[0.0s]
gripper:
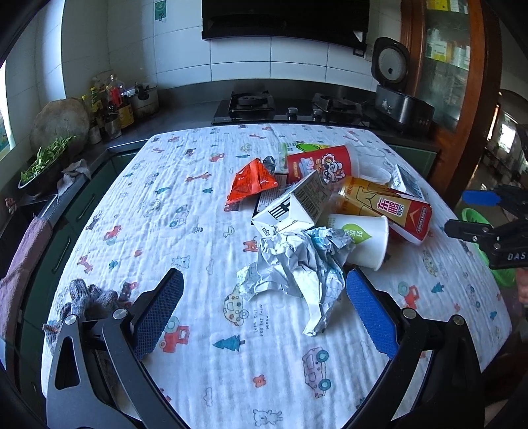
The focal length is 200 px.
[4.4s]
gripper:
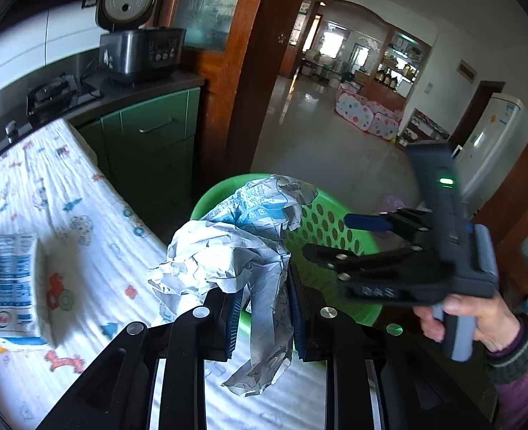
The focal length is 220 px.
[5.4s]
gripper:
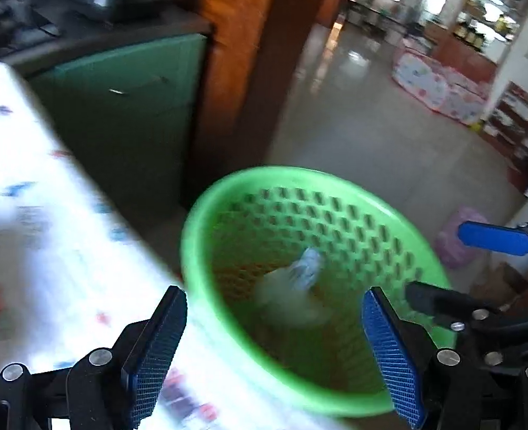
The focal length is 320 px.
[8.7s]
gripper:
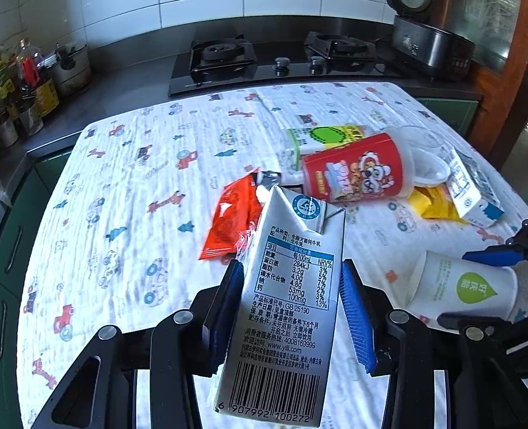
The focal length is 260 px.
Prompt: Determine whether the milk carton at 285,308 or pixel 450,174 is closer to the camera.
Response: the milk carton at 285,308

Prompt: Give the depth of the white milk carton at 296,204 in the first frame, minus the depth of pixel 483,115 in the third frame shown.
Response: -289.8 centimeters

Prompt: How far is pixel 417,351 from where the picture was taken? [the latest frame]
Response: around 5.9 centimeters

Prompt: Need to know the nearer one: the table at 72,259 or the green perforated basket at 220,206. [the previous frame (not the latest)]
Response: the table

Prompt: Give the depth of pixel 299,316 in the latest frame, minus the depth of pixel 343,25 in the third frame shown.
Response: -447.8 centimeters

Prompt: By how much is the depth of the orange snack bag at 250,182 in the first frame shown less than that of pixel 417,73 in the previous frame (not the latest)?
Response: 267.7 centimeters

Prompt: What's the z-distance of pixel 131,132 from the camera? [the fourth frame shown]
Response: around 44.3 centimeters

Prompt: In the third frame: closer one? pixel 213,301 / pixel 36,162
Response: pixel 213,301

